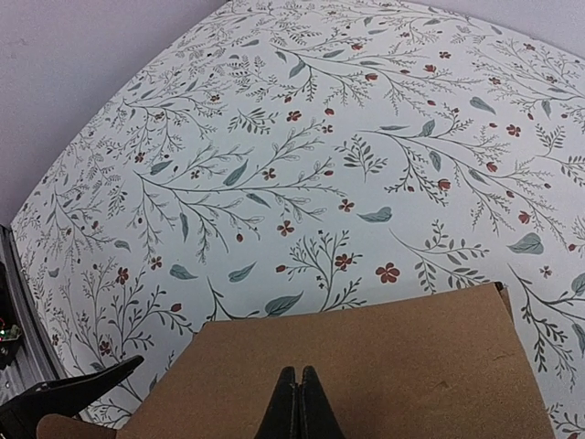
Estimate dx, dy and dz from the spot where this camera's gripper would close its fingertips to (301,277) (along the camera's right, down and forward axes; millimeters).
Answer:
(5, -6, 148)

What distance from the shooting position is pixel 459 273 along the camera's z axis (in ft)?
0.687

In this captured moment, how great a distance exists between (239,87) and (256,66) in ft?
0.155

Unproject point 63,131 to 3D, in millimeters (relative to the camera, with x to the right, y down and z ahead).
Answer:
(-452, -169, 481)

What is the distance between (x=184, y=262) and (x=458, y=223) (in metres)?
0.241

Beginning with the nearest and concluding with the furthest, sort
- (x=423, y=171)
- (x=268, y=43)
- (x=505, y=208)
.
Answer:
(x=505, y=208) < (x=423, y=171) < (x=268, y=43)

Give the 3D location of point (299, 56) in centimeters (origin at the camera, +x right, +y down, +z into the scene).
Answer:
(0.8, -22.0, 38.8)

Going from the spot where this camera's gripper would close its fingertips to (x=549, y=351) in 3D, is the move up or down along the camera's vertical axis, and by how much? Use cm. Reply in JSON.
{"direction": "down", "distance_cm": 4.6}

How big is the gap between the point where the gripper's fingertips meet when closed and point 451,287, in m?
0.161

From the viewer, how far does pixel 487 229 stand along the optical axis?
0.218 meters

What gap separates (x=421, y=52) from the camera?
33.8 centimetres

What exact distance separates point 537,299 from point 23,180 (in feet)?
2.501

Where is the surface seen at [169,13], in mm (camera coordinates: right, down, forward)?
(-269, -442, 539)

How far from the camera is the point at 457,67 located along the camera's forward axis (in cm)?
31.1

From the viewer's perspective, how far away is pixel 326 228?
25.5cm

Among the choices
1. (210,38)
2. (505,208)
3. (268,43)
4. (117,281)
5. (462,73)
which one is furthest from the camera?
(210,38)

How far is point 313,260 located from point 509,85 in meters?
0.303

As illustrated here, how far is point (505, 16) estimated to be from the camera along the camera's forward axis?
32.6 centimetres

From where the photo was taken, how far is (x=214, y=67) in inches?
16.97

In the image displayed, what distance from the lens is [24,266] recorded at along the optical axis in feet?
1.126

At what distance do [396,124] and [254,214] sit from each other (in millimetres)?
164

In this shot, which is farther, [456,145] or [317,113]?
[317,113]

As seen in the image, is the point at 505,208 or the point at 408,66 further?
the point at 408,66

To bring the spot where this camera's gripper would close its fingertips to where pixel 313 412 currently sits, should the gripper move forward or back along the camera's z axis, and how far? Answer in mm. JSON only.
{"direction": "back", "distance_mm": 28}

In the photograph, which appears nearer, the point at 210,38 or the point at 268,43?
the point at 268,43

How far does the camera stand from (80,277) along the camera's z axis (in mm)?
301

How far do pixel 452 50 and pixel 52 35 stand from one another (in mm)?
647
